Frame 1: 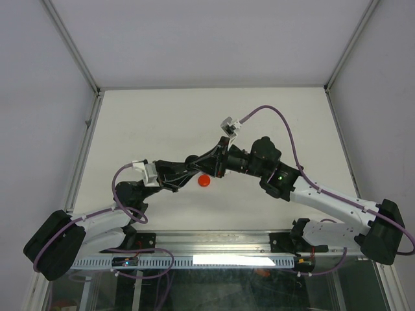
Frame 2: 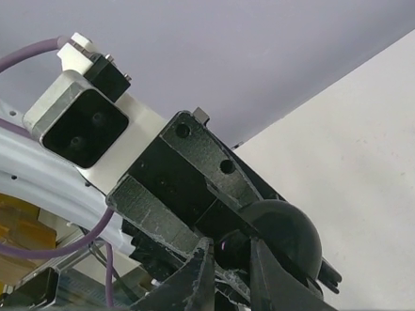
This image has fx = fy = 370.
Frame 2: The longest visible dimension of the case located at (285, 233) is 0.04 m.
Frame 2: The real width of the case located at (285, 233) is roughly 0.02 m.
